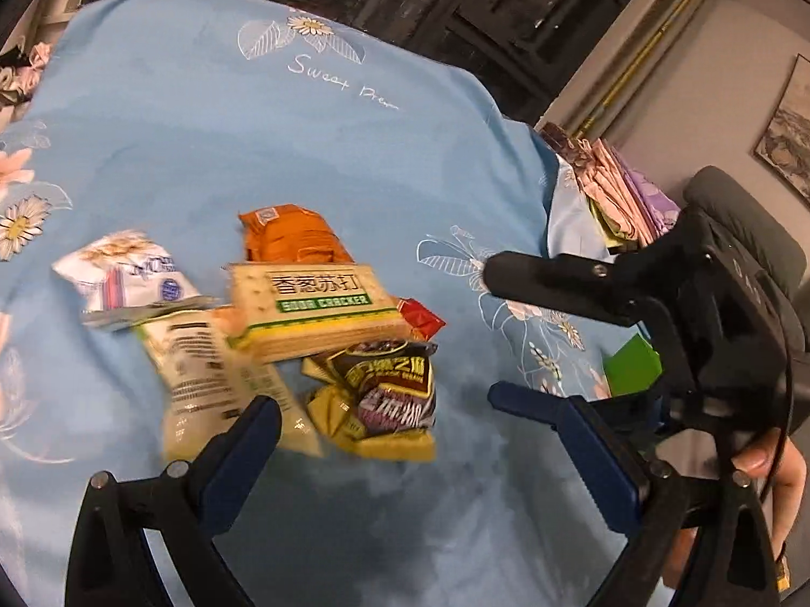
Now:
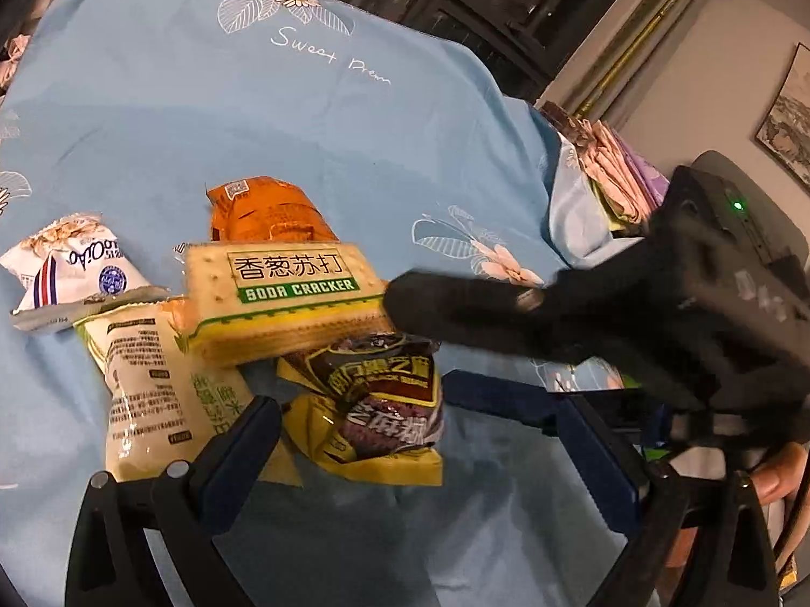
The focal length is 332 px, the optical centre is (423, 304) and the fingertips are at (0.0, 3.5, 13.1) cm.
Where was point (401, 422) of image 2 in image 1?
[401, 408]
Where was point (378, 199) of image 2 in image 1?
[387, 222]
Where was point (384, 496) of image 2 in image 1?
[389, 476]
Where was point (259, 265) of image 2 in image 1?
[291, 282]
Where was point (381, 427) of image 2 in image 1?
[386, 411]
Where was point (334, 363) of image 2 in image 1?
[350, 362]
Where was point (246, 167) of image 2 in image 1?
[269, 193]
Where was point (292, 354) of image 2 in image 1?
[317, 355]
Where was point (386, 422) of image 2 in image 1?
[390, 408]
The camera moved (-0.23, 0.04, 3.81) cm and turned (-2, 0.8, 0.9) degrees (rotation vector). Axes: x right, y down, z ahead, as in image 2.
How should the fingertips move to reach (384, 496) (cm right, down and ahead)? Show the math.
Match in image 1: (389, 476)
Lens distortion: too large to triangulate
Depth: about 12.2 cm
Right of the camera: about -1.6 cm
Down from the camera: about 8.1 cm
Offset = (right, down, depth) - fingertips = (-1.6, 8.1, 12.2) - (0.0, 3.5, 13.1) = (-1.6, 4.6, -0.9) cm
Is that point where the fingertips would close? no
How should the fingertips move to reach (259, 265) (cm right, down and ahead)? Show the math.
Match in image 1: (291, 282)
Lens distortion: too large to triangulate
Depth: about 13.9 cm
Right of the camera: about -7.6 cm
Down from the camera: about -1.8 cm
Offset = (right, down, depth) - fingertips = (-7.6, -1.8, 13.9) - (0.0, 3.5, 13.1) = (-7.6, -5.3, 0.8) cm
Is that point where the fingertips would close? no
